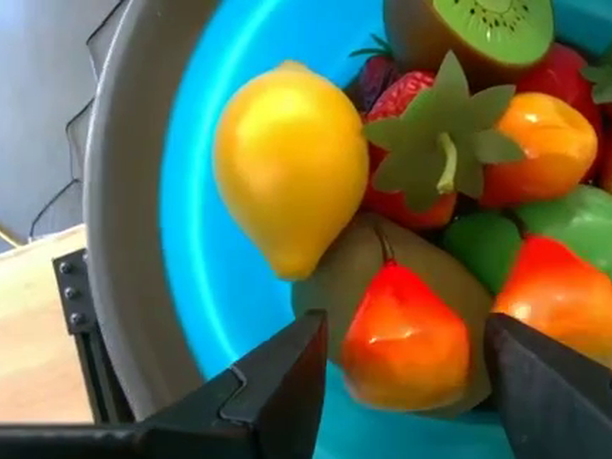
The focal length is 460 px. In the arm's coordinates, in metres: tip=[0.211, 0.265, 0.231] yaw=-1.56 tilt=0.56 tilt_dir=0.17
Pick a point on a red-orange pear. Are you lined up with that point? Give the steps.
Red-orange pear: at (401, 338)
Spot straight below the gripper: (406, 339)
Offset right in the picture ≈ -0.001 m
Offset up in the picture ≈ -0.001 m
Picture right, in the arm's axes = (cos(yaw), sin(yaw)) = (cos(-1.56), sin(-1.56)) = (0.011, -1.000)
Picture up, in the arm's axes = (-sin(yaw), cos(yaw)) = (1.000, 0.011)
Move = offset right * picture right + offset up * picture up = -0.001 * (0.011, -1.000) + (-0.001) * (1.000, 0.011) = (-0.001, 0.001) m
Target = tip + move = (0.211, 0.265) + (-0.001, 0.001) = (0.210, 0.266) m
Length of the move = sqrt((-0.001)^2 + 0.001^2) = 0.001 m
Lined up (within 0.02 m)? 0.001 < 0.02, so yes
